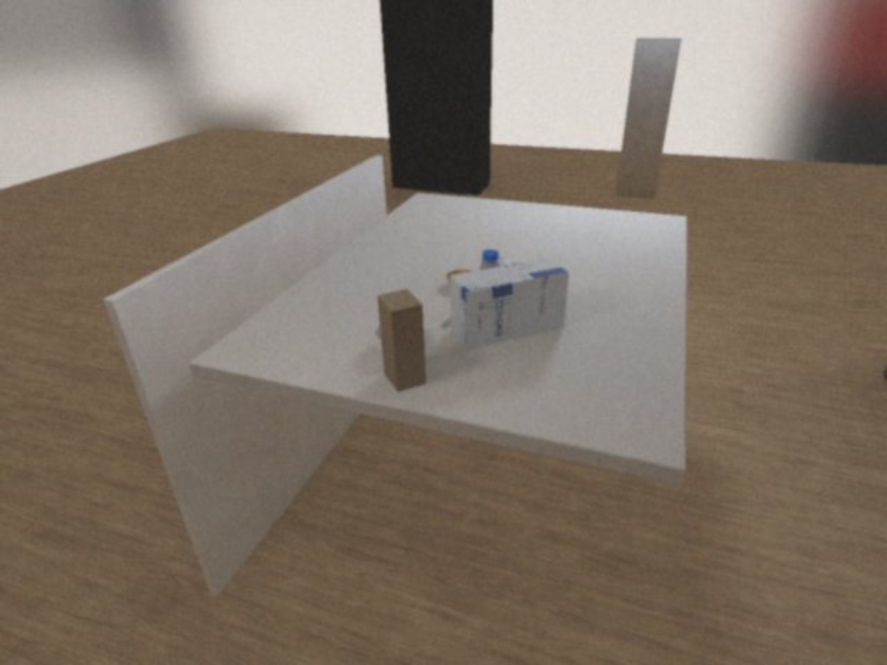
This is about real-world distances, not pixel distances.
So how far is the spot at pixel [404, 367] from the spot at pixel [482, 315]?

roughly 7.2 inches

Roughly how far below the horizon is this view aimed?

roughly 30°

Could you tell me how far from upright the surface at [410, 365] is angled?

roughly 0°

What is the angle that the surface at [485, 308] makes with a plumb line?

roughly 0°

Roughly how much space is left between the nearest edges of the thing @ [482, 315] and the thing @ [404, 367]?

roughly 4.1 inches

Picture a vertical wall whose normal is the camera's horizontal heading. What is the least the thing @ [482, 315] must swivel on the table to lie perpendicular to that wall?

roughly 70°

